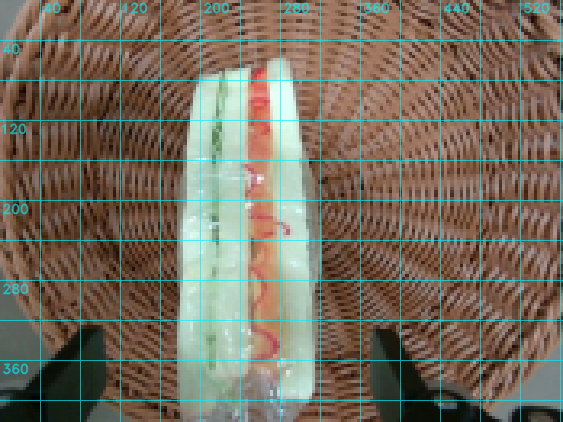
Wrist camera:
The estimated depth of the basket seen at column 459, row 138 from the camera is 23.5 cm.
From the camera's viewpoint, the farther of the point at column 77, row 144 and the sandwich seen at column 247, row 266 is the point at column 77, row 144.
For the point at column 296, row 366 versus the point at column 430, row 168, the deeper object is the point at column 430, row 168.
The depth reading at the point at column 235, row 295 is 16.1 cm.
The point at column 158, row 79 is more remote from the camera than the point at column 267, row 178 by 5.3 cm.
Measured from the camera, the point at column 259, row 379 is 15.3 cm away.
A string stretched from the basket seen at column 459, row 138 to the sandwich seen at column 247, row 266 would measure 13.9 cm.
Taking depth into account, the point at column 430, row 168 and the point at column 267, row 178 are 10.4 cm apart.
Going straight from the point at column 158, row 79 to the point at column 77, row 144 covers 5.5 cm.
